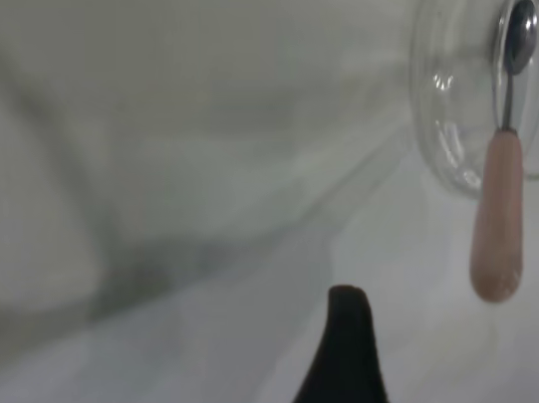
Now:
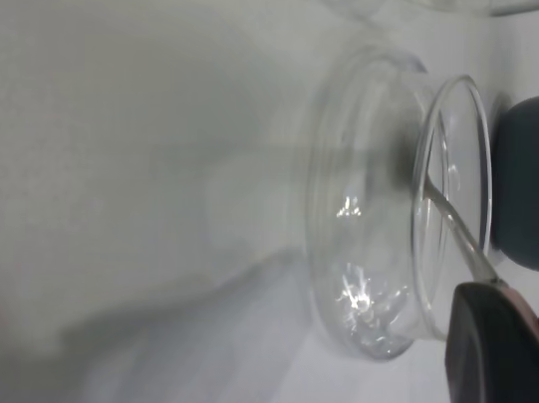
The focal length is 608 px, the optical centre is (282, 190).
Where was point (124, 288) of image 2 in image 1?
[277, 111]
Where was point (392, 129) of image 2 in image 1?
[488, 17]
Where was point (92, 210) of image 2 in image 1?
[257, 56]
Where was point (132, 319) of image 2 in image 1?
[282, 133]
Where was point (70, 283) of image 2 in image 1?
[246, 101]
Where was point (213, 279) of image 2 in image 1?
[335, 117]
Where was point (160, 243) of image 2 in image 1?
[299, 85]
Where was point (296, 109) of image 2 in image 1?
out of view
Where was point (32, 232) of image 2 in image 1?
[225, 65]
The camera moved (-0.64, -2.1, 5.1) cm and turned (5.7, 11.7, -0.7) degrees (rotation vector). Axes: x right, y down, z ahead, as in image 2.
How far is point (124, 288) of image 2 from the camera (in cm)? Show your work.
In image 1: (277, 111)
Lens distortion: small
With the camera's turn undone = (277, 111) rotated by (-5.7, -11.7, 0.7) degrees = (152, 170)
Parallax in y = 170 - 288 = -118 px
Pixels from centre = 170 - 190 = -20 px
Depth = (focal length * move down - pixels from centre * move ahead) / parallax = (608 * (-2.1) - (-20) * 5.1) / (-118) = (-1276.8 - (-102)) / (-118) = -1174.8 / (-118) = 10.0 cm
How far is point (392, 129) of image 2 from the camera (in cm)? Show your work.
In image 1: (488, 17)
Lens distortion: small
With the camera's turn undone = (488, 17) rotated by (-5.7, -11.7, 0.7) degrees = (355, 89)
Parallax in y = 89 - 129 = -40 px
Pixels from centre = 89 - 190 = -101 px
Depth = (focal length * move down - pixels from centre * move ahead) / parallax = (608 * (-2.1) - (-101) * 5.1) / (-40) = (-1276.8 - (-515.1)) / (-40) = -761.7 / (-40) = 19.0 cm
